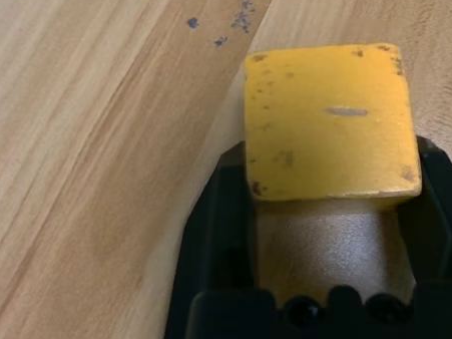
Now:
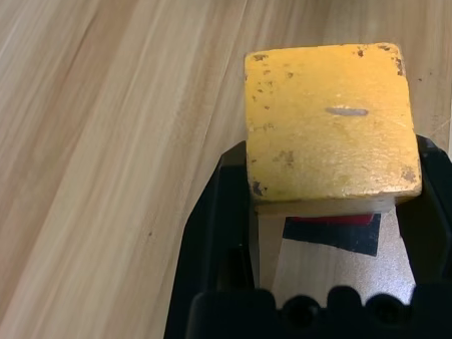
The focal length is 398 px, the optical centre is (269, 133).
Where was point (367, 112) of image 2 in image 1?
moved
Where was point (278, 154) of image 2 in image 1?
moved
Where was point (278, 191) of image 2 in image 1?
moved
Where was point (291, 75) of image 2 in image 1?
moved
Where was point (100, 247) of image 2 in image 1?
out of view
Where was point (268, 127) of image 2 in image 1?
moved
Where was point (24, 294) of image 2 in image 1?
out of view
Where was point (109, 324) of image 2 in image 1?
[64, 17]
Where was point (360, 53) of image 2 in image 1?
moved
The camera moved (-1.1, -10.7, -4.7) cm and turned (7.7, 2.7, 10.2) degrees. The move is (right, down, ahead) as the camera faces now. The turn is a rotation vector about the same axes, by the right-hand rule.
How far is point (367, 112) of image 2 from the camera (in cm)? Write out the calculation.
In image 1: it moved, so can't triangulate
Depth ~ 10.3 cm
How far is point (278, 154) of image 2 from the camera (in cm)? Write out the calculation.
In image 1: it moved, so can't triangulate
Depth ~ 10.1 cm
